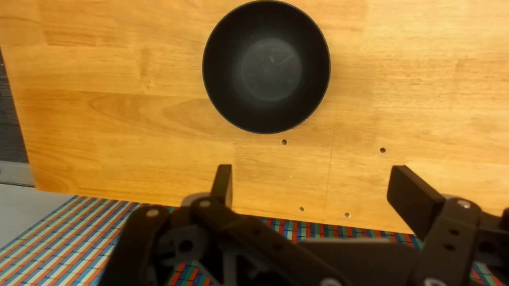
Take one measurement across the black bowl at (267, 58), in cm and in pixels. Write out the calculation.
True span ~ 17.5 cm
Edges: (203, 67), (329, 67)
Apparent span = 329 - 203 = 126 px
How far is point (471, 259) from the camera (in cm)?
8.1
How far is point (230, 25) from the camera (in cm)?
40.4
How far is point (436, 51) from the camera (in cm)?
42.0
